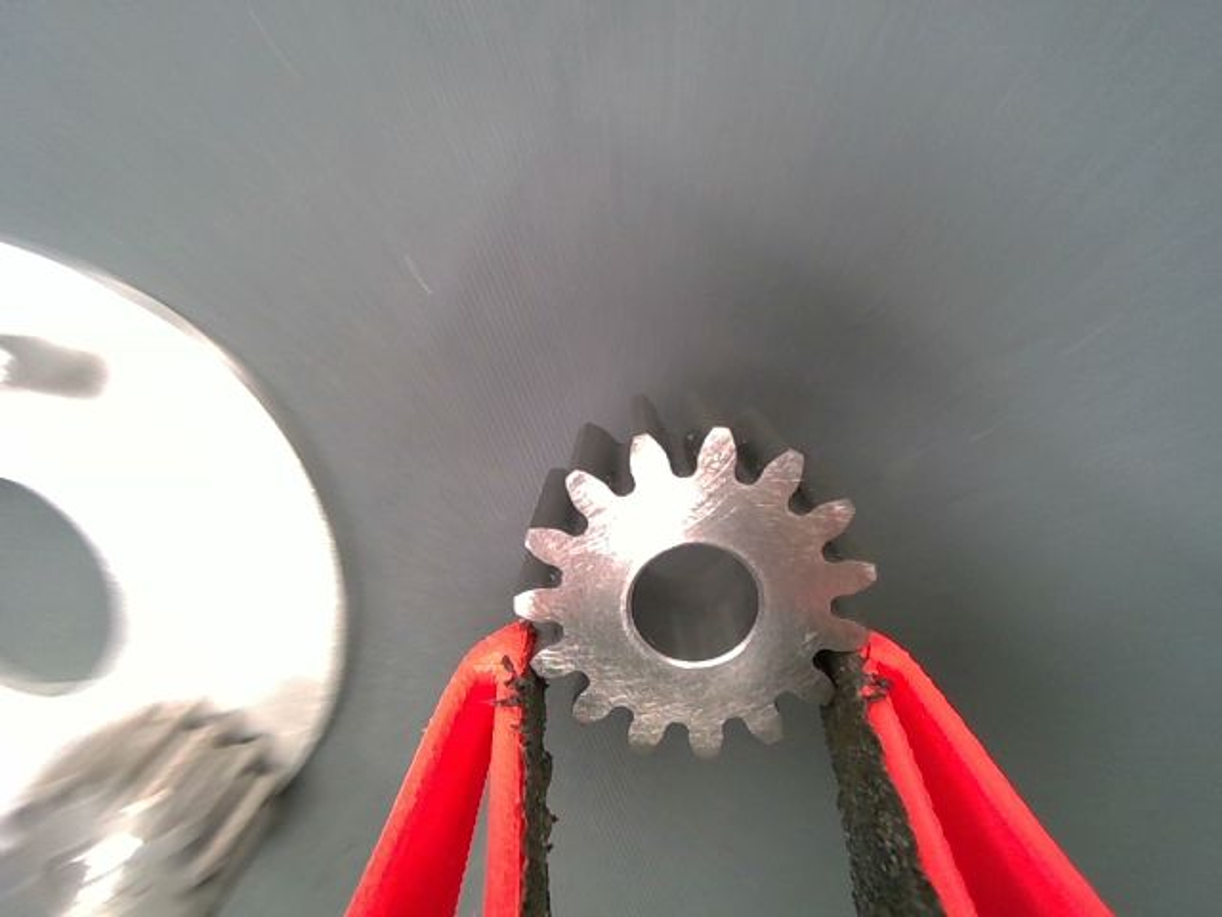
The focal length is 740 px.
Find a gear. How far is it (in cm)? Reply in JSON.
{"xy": [711, 507], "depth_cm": 8.0}
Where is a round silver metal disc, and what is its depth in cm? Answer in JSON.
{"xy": [134, 425], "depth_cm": 14.1}
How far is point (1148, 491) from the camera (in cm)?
14.8
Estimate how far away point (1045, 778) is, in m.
0.17
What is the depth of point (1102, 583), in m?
0.15
